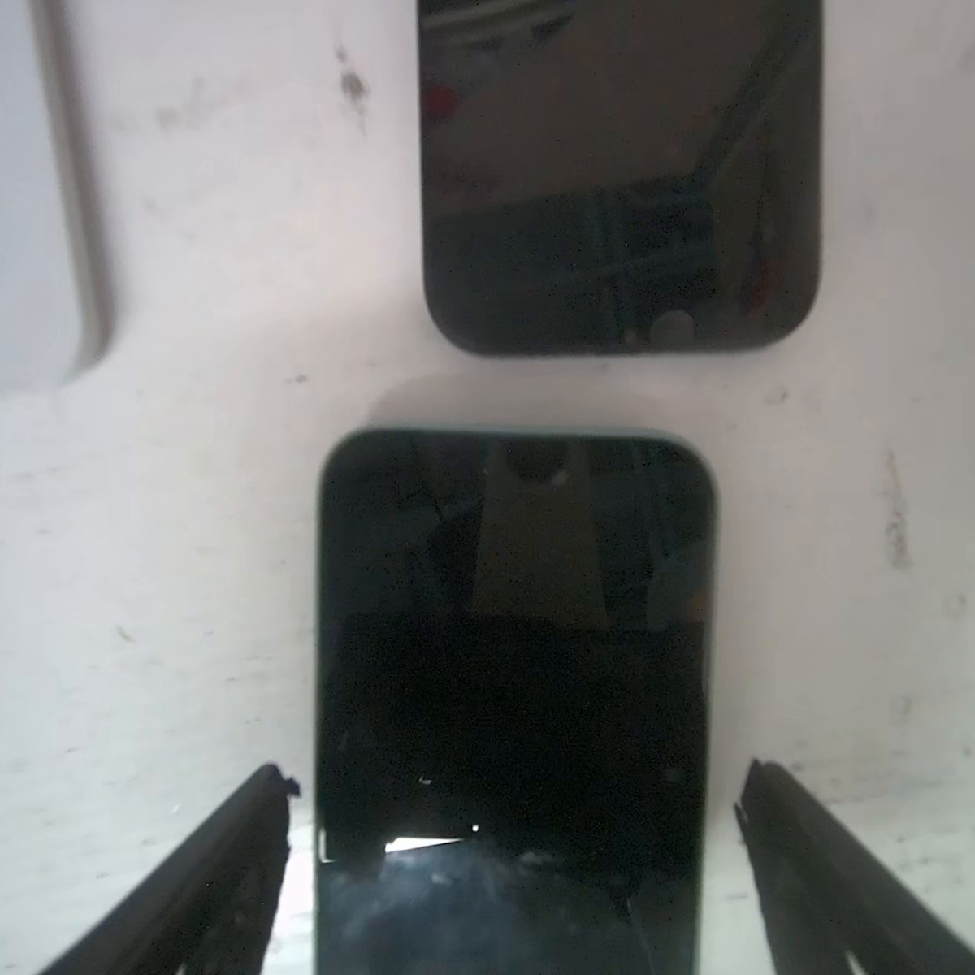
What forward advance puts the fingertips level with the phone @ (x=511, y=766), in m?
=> 0.006 m.
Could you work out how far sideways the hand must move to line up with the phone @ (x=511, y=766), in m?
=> Left by 0.002 m.
